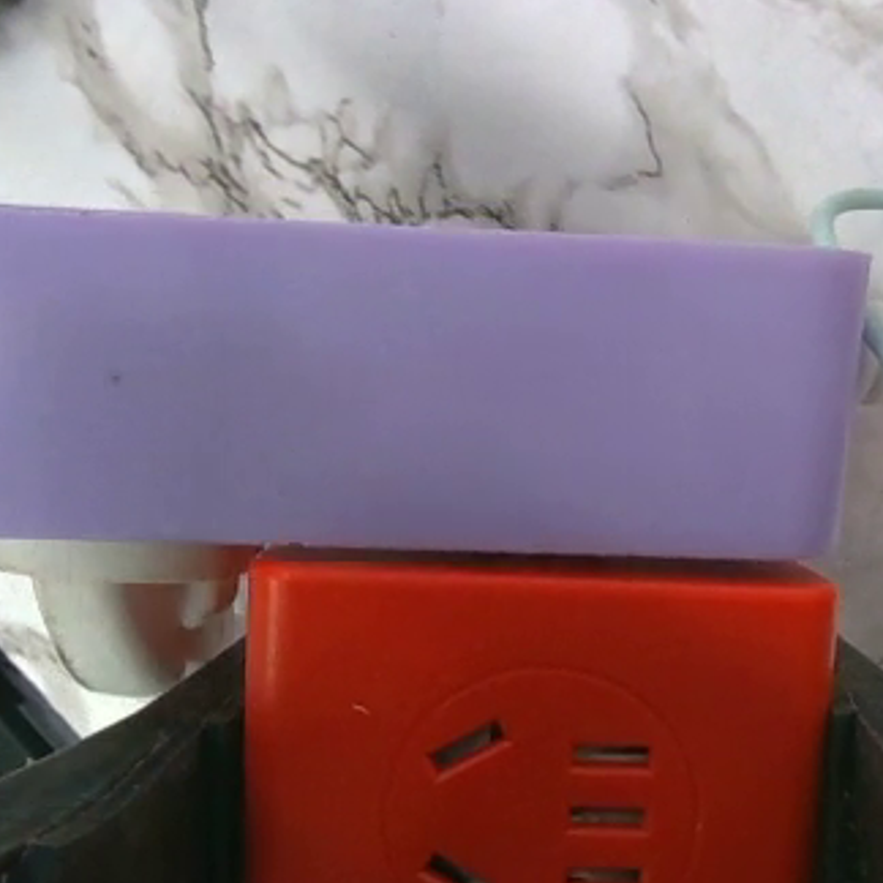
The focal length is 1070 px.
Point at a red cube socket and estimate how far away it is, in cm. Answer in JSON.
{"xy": [532, 780], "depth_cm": 10.4}
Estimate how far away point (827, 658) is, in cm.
10.7
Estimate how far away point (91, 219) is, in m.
0.10
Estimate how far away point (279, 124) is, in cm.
22.6
